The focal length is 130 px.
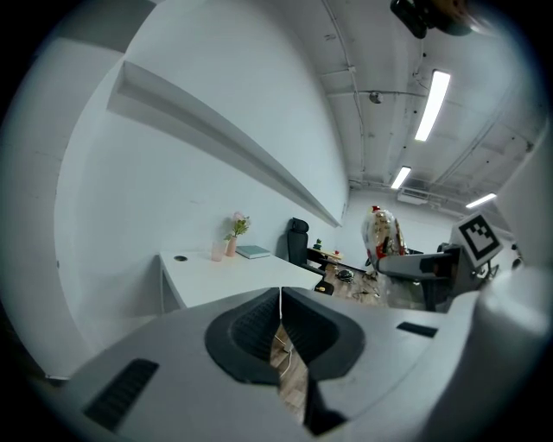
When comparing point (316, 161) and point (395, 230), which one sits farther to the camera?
point (316, 161)

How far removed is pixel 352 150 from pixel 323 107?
174.6 cm

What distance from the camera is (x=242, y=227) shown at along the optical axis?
2.760 ft

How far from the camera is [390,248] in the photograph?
0.589ft

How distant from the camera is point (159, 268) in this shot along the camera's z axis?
0.512 m

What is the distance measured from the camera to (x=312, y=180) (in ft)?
5.087

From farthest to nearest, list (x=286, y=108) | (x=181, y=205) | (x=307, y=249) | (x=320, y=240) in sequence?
(x=320, y=240), (x=307, y=249), (x=286, y=108), (x=181, y=205)

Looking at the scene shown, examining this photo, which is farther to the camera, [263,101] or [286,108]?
[286,108]

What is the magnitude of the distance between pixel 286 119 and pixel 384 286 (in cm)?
121.3

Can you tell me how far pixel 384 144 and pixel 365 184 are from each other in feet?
6.823

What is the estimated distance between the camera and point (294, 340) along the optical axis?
0.082 metres

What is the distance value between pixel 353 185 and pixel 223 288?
5455mm

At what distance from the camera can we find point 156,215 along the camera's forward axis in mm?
507

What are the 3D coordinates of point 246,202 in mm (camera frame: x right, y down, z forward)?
(-239, -143, 990)

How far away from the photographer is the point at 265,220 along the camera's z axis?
3.995 feet

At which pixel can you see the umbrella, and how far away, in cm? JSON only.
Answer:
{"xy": [382, 235], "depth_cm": 19.5}

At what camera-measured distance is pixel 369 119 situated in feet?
6.198

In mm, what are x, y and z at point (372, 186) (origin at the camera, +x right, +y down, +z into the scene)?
(3594, -1285, 4212)
